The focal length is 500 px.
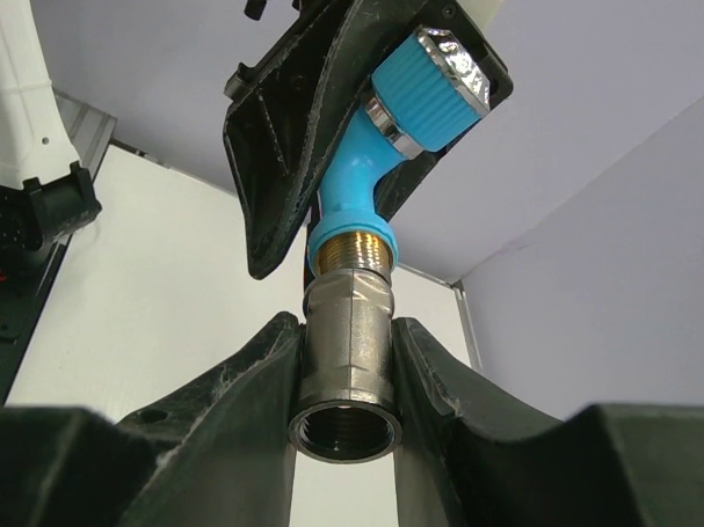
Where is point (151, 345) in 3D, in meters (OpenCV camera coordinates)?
(-0.236, 0.097, 0.588)

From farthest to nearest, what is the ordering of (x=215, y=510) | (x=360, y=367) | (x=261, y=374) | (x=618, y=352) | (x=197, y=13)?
(x=618, y=352) → (x=197, y=13) → (x=360, y=367) → (x=261, y=374) → (x=215, y=510)

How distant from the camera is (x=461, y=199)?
0.904 m

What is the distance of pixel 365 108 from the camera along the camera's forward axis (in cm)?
17.5

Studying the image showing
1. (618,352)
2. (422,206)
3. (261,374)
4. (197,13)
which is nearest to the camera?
(261,374)

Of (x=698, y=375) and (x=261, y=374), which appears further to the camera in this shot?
(x=698, y=375)

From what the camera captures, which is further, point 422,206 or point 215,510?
point 422,206

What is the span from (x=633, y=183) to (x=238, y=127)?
79.3 cm

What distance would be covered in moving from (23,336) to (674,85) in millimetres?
926

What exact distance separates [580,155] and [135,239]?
71.3cm

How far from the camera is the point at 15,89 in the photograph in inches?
16.09

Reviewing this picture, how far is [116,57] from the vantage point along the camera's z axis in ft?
2.197

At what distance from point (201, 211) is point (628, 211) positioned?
678mm

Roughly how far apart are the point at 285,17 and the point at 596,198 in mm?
593

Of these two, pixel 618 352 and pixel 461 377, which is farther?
pixel 618 352

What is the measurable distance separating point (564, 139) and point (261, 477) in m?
0.851

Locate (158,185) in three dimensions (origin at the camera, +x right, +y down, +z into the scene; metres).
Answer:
(-0.284, -0.114, 0.733)

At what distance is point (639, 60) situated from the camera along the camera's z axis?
0.713 meters

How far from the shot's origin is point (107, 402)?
525 millimetres

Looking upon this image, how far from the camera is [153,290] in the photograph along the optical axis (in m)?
0.632

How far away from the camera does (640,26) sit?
0.674 metres

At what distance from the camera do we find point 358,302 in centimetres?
13.0

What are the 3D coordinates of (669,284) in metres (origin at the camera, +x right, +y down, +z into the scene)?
(0.458, 0.030, 0.713)
